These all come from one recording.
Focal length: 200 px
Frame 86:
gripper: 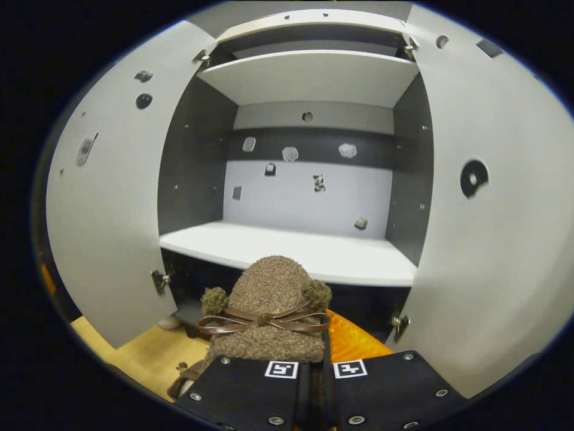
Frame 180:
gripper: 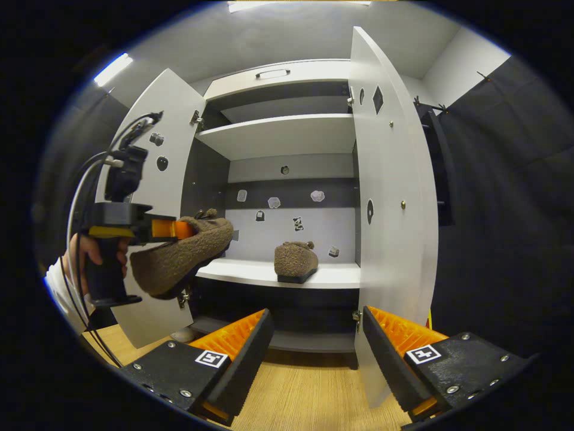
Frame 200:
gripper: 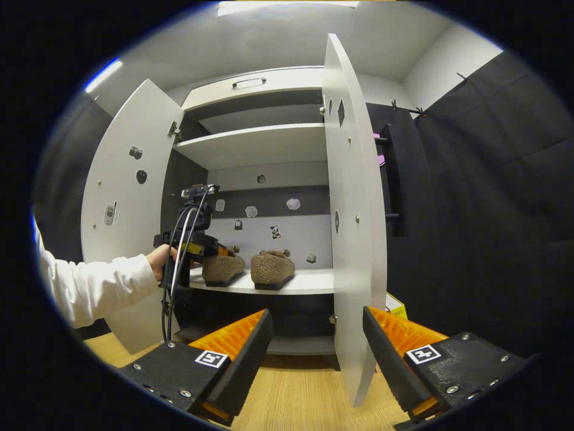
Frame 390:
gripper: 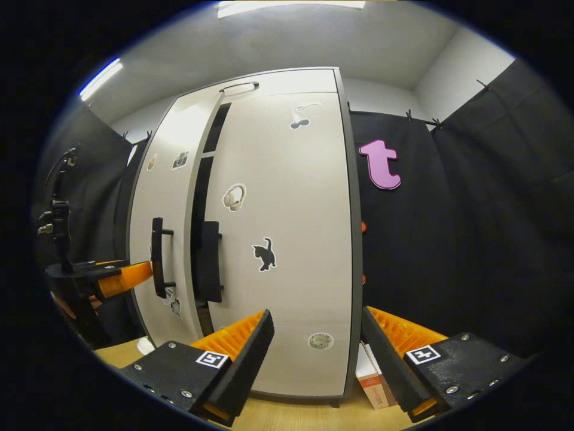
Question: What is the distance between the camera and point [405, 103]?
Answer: 133.5 centimeters

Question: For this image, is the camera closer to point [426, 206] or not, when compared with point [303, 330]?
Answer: No

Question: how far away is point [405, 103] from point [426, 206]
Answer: 144.4 centimeters

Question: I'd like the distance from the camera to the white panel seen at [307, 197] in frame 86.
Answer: 55.1 centimeters

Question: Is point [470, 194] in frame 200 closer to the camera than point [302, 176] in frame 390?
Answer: No

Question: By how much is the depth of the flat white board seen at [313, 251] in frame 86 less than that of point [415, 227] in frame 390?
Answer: 39.3 centimeters

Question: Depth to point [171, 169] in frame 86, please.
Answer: 37.8 centimeters

